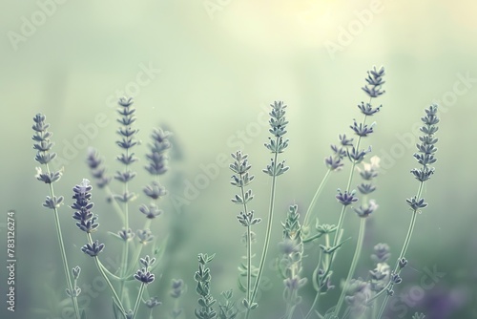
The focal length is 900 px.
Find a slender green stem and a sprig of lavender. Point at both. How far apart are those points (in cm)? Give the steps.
Slender green stem: at (343, 206), depth: about 79.0 cm
Sprig of lavender: at (126, 174), depth: about 73.2 cm
Offset across the image: about 18.7 cm
Depth offset = 79.0 - 73.2 = 5.8 cm
Total distance = sqrt(offset across the image^2 + depth offset^2) = sqrt(18.7^2 + 5.8^2) = 19.6 cm
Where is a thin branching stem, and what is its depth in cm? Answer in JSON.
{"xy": [352, 264], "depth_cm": 77.3}
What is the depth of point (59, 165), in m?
0.939
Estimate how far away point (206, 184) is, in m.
0.959
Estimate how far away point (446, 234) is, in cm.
99.9
